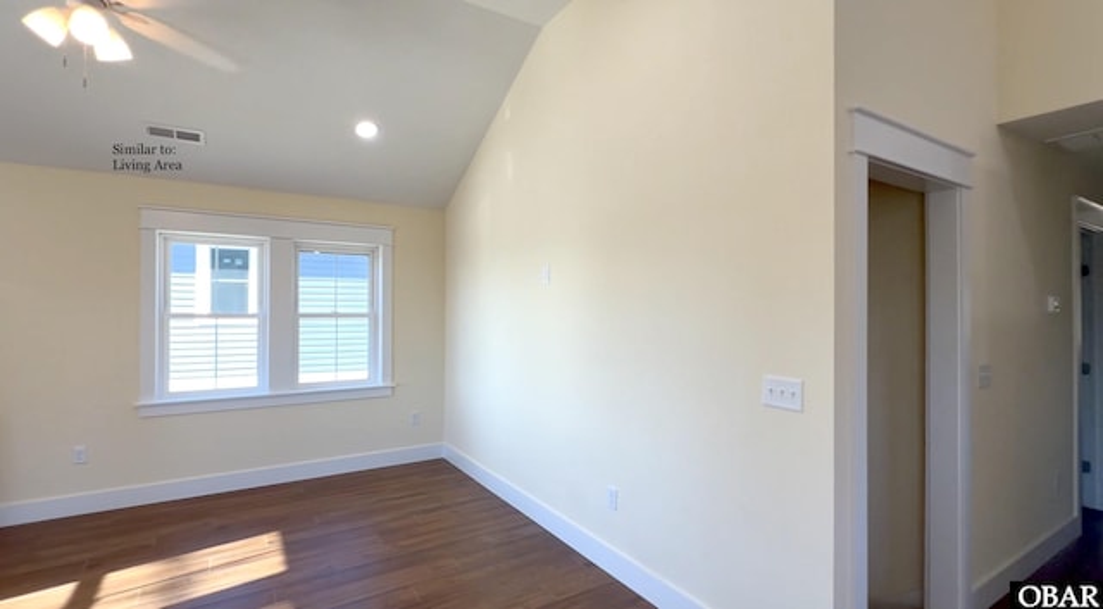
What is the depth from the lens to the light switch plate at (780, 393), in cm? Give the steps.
Edges: (761, 393), (803, 393)
Actual size across the view ≈ 16.2 cm
Size in pixels = 803 - 761 = 42 px
Focal length ≈ 520 px
Distance from the camera = focal length × actual size / size in pixels = 520 × 16.2 / 42 = 200.6 cm
